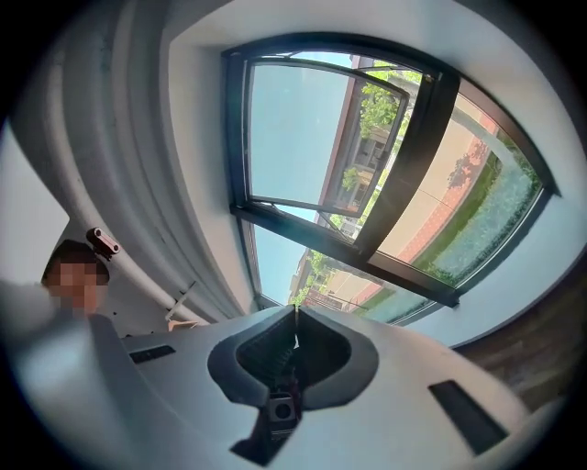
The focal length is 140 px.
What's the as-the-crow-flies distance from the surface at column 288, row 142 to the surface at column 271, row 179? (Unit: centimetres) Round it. Straight line: 22 cm.
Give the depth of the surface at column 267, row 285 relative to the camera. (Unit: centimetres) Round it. Looks like 168 cm.
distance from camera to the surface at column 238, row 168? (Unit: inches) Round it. 26 in from the camera.
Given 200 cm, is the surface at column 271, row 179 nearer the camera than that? yes
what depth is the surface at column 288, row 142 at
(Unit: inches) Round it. Roughly 24 in from the viewpoint.
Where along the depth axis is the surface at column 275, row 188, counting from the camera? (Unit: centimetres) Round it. Looks like 78 cm.
